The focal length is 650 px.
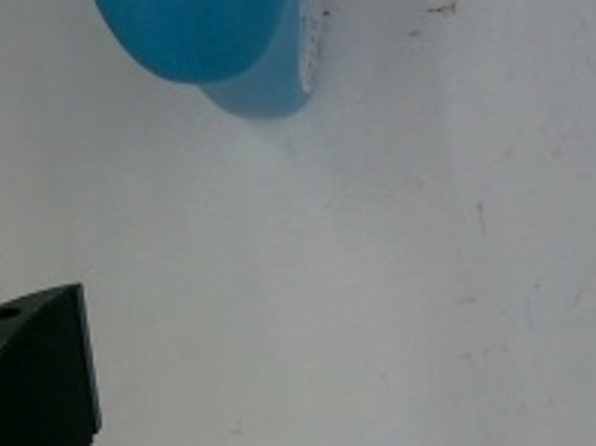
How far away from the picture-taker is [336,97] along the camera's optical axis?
1.007 ft

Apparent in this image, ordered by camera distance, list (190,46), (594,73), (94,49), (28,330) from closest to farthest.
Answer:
1. (28,330)
2. (190,46)
3. (594,73)
4. (94,49)

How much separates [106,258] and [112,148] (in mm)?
53

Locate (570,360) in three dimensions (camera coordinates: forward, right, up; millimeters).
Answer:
(301, 130, -66)

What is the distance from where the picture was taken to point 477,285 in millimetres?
304

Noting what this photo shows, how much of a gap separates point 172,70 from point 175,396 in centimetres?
19.5

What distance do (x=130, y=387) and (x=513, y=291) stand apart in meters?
0.192

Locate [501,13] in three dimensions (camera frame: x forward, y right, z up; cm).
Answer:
(29.9, 9.3, 9.5)

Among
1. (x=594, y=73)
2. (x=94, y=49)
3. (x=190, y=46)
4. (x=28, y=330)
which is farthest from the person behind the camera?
(x=94, y=49)

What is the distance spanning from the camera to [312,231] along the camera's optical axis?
0.310 m

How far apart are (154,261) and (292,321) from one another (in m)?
0.072

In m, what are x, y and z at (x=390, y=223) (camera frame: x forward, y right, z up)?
(0.307, 0.044, 0.000)

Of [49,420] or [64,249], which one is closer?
[49,420]

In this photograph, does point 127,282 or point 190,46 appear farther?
point 127,282

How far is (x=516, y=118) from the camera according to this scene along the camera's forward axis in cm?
30.0

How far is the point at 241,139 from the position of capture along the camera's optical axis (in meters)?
0.312

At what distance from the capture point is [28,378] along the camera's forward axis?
0.265 feet

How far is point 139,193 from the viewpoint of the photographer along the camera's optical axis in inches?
12.47

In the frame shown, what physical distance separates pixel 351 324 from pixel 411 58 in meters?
0.128

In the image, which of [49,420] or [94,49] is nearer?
[49,420]

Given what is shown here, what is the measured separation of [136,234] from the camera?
12.51 inches

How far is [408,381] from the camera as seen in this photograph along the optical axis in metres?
0.309

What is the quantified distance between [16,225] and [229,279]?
107mm
